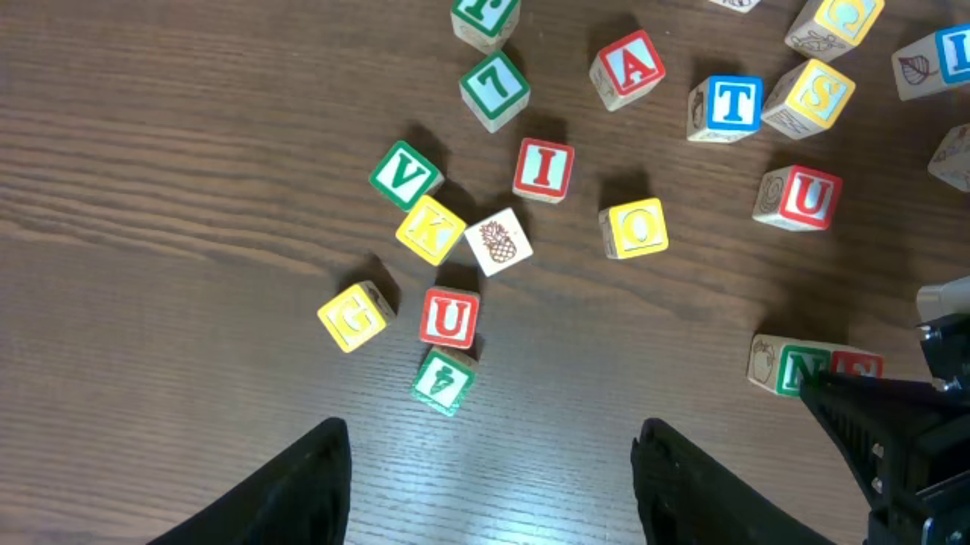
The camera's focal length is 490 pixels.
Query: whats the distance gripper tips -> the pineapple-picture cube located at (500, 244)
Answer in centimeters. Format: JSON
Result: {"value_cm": 19.0}
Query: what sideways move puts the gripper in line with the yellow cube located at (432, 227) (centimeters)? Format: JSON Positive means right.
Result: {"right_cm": -3.1}
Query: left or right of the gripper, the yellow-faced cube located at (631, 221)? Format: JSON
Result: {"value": "right"}
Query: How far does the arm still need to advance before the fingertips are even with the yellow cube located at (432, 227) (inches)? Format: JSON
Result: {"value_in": 7.5}
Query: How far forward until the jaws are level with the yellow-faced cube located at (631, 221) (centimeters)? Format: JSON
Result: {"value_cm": 19.1}
